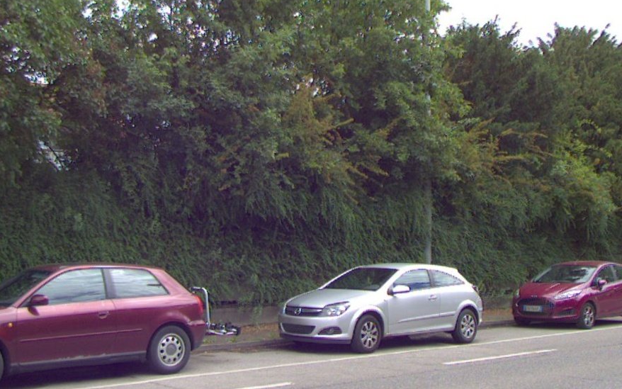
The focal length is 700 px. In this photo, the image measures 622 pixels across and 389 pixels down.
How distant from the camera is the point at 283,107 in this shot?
14161mm

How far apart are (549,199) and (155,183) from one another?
495 inches

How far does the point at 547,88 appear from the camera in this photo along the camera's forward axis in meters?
20.6

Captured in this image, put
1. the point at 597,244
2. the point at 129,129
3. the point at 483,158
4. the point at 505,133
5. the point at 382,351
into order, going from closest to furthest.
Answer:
the point at 382,351, the point at 129,129, the point at 483,158, the point at 505,133, the point at 597,244

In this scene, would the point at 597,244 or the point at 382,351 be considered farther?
the point at 597,244

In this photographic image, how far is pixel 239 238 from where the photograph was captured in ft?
46.3

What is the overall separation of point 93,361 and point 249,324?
14.6 feet

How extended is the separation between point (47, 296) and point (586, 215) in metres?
19.8

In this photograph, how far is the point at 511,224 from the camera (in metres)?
20.3

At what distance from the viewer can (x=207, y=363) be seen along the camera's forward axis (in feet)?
30.5

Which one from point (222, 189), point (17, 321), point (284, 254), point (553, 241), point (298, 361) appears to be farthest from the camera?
point (553, 241)

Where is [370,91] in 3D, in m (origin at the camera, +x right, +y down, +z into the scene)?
(1.25, -2.14, 15.65)

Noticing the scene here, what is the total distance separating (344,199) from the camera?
1554cm

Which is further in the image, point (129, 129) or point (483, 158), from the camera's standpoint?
point (483, 158)

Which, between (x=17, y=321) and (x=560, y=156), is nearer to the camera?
(x=17, y=321)

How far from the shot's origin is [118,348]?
8.32 meters

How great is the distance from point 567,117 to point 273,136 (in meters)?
13.3

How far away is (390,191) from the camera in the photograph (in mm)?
16570

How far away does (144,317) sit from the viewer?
8637 mm

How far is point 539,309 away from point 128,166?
31.5ft

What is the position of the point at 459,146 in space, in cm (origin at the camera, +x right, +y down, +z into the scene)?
(366, -113, 1818)

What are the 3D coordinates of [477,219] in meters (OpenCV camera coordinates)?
(4.39, 0.65, 19.26)

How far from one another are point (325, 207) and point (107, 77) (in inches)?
205
